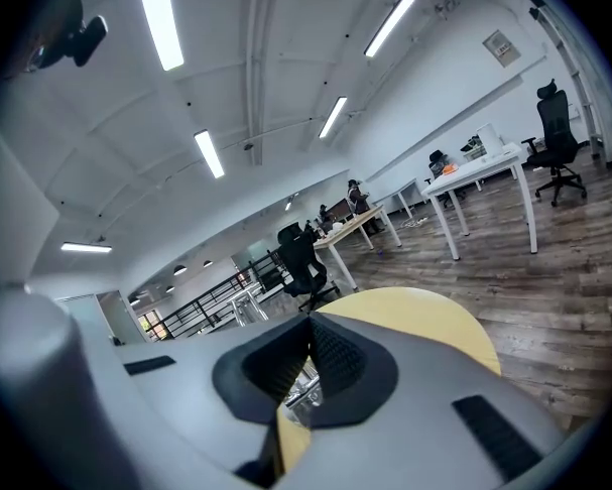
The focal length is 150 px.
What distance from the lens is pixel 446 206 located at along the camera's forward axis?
232.3cm

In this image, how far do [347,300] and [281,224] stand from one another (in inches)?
194.41

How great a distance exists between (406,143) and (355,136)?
1653 millimetres

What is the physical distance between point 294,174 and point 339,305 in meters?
4.532

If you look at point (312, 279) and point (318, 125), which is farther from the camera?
point (318, 125)

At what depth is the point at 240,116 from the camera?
7.610 feet

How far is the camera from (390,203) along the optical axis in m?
4.414

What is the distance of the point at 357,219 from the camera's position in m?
2.227

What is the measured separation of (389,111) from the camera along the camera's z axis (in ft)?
8.699

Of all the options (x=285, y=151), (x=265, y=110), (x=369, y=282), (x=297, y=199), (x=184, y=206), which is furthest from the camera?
(x=297, y=199)

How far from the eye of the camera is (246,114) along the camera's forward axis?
2340 millimetres

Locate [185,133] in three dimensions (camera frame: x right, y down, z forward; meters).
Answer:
(-2.231, -2.014, 1.959)

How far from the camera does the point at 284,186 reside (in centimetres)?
425.7

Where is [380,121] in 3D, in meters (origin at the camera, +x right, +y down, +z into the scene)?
(1.926, -3.176, 3.015)

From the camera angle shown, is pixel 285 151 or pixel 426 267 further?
pixel 285 151

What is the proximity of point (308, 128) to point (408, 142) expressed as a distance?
2.615 m

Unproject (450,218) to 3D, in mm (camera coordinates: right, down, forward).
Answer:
(2352, -414, 1907)

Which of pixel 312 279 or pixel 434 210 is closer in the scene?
pixel 312 279

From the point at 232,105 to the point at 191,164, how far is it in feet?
4.317

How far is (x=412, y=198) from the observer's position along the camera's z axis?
362.7 centimetres

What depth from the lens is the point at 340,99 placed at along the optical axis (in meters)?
2.150

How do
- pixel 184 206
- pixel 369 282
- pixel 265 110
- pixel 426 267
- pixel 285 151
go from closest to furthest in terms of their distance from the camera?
pixel 426 267, pixel 369 282, pixel 265 110, pixel 184 206, pixel 285 151

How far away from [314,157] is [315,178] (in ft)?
2.565
